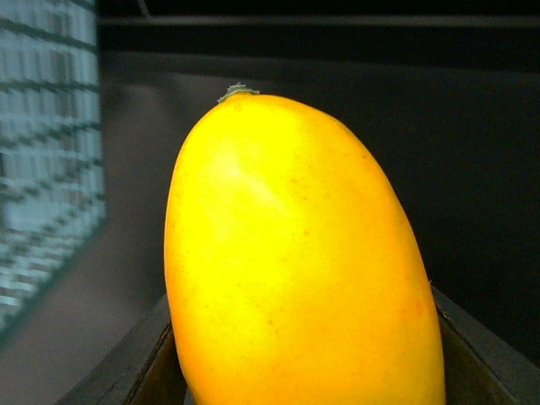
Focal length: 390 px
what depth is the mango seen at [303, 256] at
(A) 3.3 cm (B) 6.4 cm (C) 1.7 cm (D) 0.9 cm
B
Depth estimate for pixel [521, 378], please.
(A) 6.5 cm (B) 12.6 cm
A
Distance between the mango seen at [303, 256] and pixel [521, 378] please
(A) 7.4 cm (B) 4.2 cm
B
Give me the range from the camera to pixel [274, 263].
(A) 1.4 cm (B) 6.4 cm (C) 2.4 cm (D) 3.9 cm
B
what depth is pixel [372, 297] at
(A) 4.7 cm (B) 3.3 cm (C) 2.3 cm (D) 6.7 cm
D
